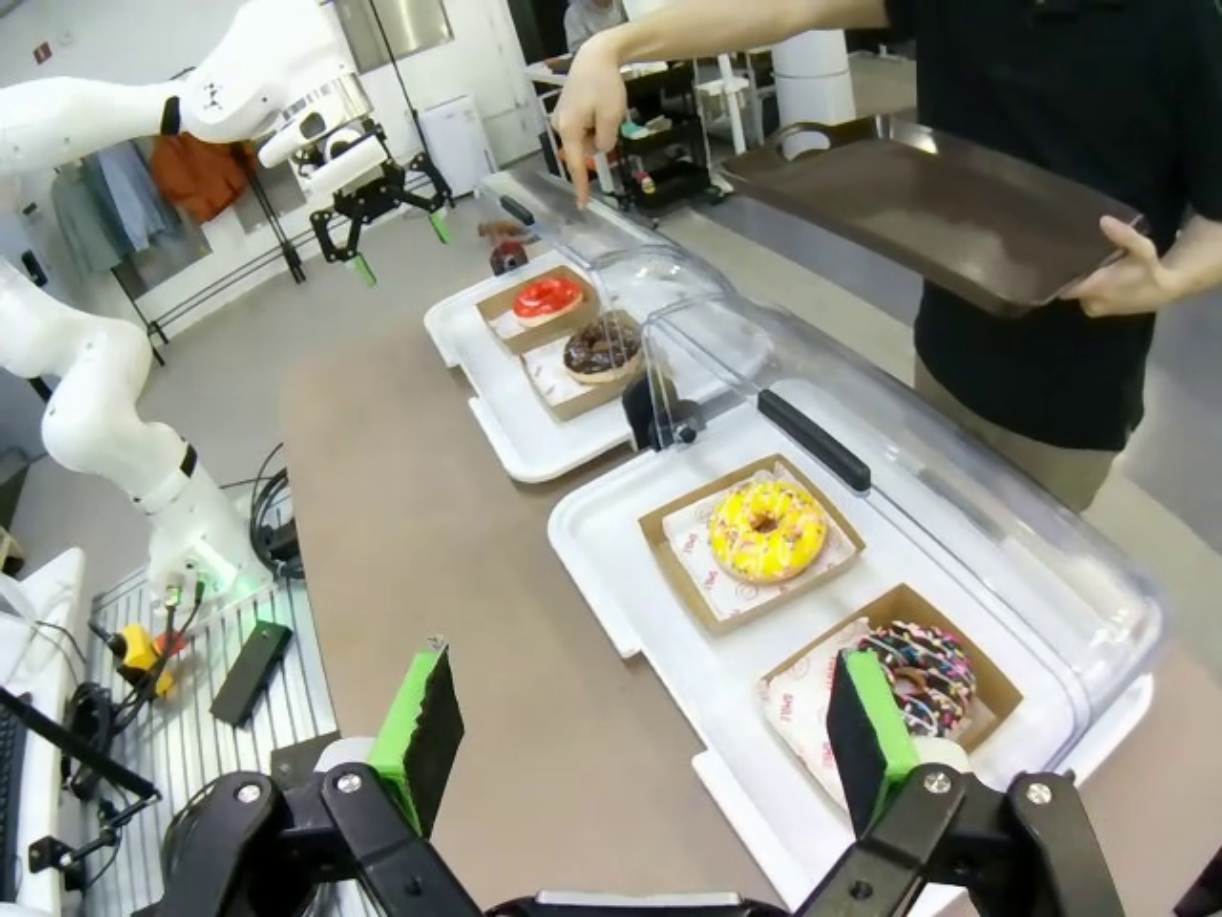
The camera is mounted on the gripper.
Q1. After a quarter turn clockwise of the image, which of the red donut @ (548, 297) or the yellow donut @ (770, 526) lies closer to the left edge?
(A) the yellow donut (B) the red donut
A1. A

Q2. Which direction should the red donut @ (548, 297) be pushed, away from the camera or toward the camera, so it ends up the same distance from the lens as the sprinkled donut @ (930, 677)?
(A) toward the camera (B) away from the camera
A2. A

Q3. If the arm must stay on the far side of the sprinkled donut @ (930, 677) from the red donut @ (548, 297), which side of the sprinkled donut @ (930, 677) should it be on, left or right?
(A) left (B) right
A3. B

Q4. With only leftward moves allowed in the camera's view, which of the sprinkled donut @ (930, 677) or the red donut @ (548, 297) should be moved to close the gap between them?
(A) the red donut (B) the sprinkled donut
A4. B

